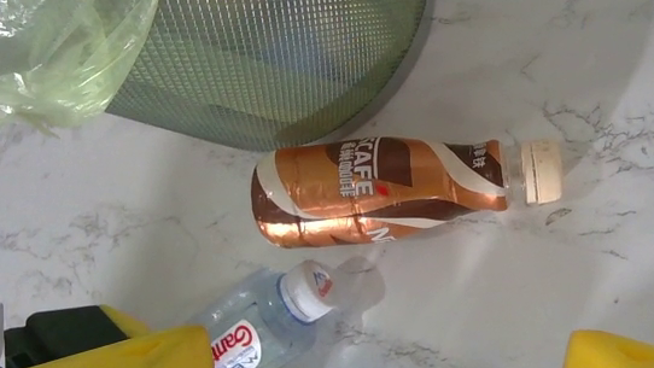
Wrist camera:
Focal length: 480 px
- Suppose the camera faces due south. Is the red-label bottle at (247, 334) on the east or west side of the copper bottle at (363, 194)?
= east
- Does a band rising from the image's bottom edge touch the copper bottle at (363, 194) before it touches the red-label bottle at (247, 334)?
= no
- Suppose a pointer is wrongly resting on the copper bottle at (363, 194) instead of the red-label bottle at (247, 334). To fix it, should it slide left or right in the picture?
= left
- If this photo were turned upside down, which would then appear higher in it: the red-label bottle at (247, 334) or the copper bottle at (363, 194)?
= the red-label bottle
